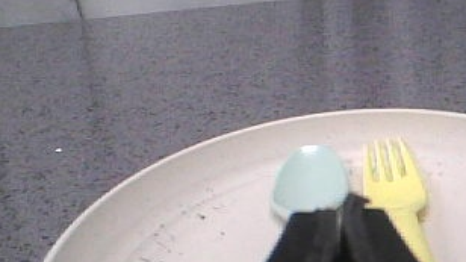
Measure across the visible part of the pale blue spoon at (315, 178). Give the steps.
Actual span ~ 3.3 cm
Endpoints: (272, 190), (347, 170)
Span in the image = sqrt((347 - 272)**2 + (190 - 170)**2) = 78 px
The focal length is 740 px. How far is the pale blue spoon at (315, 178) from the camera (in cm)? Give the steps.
Depth = focal length * actual span / span in the image = 740 * 3.3 / 78 = 31.3 cm
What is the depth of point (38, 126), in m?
0.431
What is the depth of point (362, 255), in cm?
10.1
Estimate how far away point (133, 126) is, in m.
0.418
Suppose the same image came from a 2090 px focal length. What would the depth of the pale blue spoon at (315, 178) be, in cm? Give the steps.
Depth = focal length * actual span / span in the image = 2090 * 3.3 / 78 = 88.4 cm
